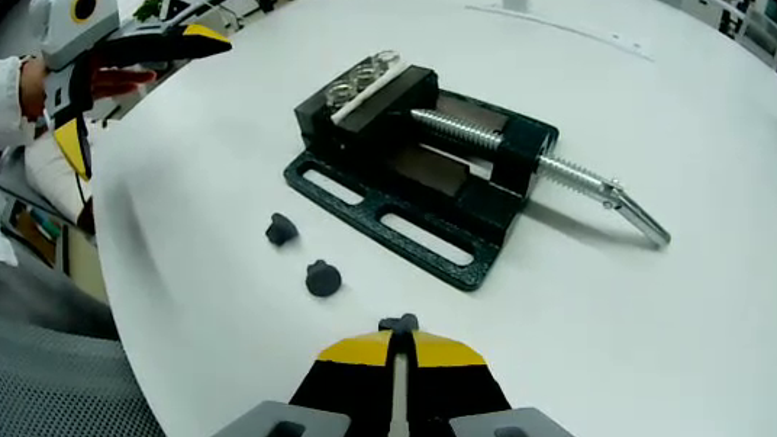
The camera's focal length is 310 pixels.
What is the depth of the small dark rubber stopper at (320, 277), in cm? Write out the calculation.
True span ≈ 1.7 cm
Opposite edges: (309, 266), (334, 291)
Apparent span = √((334 − 309)² + (291 − 266)²) = 35 px
Distance from the camera = focal length × true span ÷ apparent span = 310 × 1.7 ÷ 35 = 15.1 cm
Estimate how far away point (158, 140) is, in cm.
29.8
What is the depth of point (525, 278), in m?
0.14
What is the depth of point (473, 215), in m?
0.14
